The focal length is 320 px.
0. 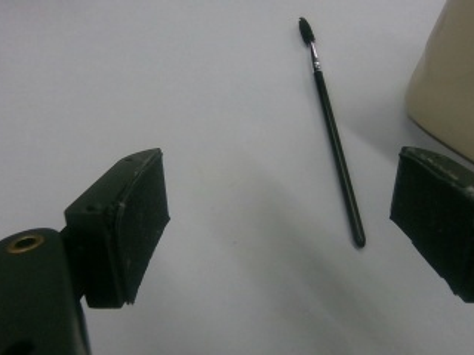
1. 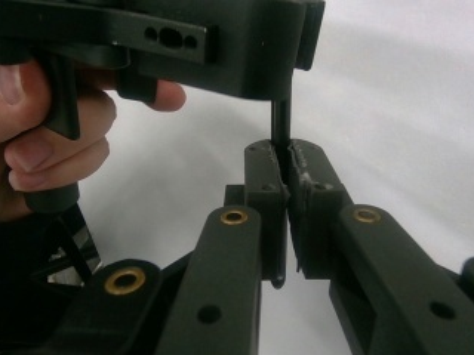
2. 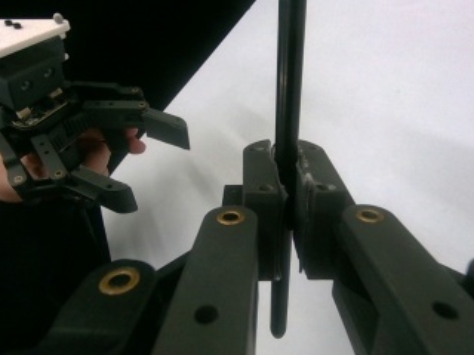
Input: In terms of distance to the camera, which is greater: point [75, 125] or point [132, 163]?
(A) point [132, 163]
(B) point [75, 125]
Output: A
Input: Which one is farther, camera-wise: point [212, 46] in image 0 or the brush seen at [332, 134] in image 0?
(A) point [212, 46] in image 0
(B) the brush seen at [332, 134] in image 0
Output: A
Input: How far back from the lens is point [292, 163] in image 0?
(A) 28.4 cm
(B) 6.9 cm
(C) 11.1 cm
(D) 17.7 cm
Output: D
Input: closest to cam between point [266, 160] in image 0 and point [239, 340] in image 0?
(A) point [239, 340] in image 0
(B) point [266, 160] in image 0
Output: A
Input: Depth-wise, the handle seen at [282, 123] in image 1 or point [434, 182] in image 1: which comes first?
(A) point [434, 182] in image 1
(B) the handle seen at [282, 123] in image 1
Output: B
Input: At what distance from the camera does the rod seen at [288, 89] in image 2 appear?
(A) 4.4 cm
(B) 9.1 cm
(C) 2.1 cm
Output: B
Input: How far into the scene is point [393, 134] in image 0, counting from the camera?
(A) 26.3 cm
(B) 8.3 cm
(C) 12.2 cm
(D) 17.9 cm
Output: D
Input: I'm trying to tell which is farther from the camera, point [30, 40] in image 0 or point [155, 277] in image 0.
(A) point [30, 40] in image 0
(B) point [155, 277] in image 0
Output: A
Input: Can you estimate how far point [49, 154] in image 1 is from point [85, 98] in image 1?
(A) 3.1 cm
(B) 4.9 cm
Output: A
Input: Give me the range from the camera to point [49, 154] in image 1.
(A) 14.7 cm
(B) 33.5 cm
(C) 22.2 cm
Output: A
